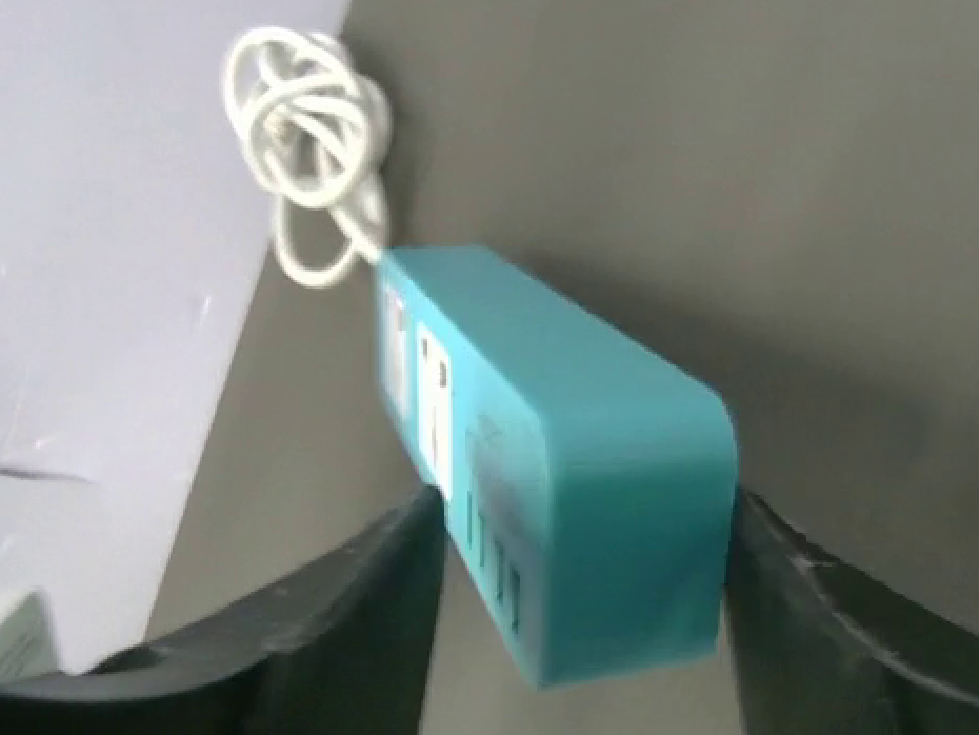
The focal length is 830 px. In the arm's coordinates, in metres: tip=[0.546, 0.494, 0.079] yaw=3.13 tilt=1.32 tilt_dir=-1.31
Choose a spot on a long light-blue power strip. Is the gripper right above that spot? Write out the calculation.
Long light-blue power strip: at (577, 455)
Spot straight below the gripper: (583, 499)
Offset right in the picture ≈ 0.026 m
Offset up in the picture ≈ -0.001 m
Picture right, in the arm's axes = (cos(yaw), sin(yaw)) = (cos(3.13), sin(3.13)) = (-1.000, 0.012)
Picture up, in the arm's axes = (-sin(yaw), cos(yaw)) = (-0.012, -1.000)
Move = offset right × picture right + offset up × picture up = 0.026 × (-1.000, 0.012) + (-0.001) × (-0.012, -1.000) = (-0.026, 0.001) m
Target = tip + move = (0.546, 0.494) + (-0.026, 0.001) = (0.520, 0.495) m
Length of the move = √((-0.026)² + 0.001²) = 0.026 m
Lined up (within 0.02 m)? 0.026 ≥ 0.02, so no
